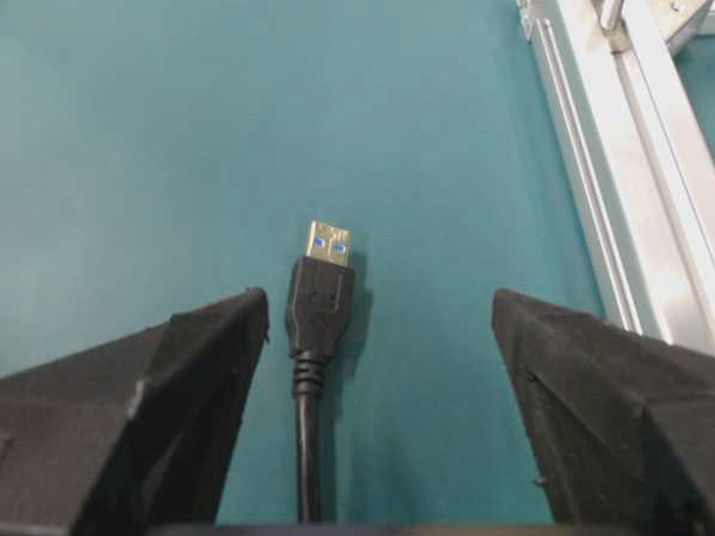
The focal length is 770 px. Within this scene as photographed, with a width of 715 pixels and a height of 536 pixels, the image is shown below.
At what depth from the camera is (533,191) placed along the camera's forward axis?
0.754ft

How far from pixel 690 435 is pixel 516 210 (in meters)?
0.15

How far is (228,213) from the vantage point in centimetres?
22.4

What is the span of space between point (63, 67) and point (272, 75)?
7.1 centimetres

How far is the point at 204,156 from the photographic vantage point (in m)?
0.24

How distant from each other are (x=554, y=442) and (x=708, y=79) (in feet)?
0.60

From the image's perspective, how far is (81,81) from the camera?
0.845 ft

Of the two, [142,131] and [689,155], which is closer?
[689,155]

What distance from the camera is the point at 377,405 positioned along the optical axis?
18.9 centimetres

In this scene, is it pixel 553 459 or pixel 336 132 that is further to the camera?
pixel 336 132

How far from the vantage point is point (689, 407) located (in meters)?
0.08

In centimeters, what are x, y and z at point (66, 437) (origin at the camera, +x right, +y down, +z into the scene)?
(-2.8, 1.6, 7.3)

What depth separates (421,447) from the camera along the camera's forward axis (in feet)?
0.60

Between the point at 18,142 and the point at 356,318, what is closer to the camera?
the point at 356,318

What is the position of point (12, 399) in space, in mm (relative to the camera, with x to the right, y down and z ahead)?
(-36, 14, 81)

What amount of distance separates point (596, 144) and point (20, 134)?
0.574ft

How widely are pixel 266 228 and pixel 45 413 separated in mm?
146

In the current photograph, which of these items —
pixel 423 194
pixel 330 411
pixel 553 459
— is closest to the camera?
pixel 553 459

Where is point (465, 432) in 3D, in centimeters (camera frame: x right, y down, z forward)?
(2.6, 4.0, 18.5)

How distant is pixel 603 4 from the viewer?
238mm

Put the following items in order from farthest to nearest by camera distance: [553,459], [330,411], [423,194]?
[423,194] > [330,411] > [553,459]

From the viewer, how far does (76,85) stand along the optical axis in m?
0.26

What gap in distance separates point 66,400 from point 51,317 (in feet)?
0.44
